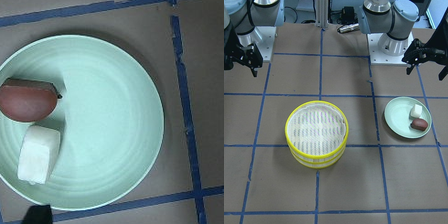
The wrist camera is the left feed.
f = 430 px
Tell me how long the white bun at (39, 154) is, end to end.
6.3 centimeters

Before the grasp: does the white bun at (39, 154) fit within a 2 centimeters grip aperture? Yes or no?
No

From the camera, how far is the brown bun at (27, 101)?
45.0 centimeters

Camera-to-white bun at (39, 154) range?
45.1 centimeters

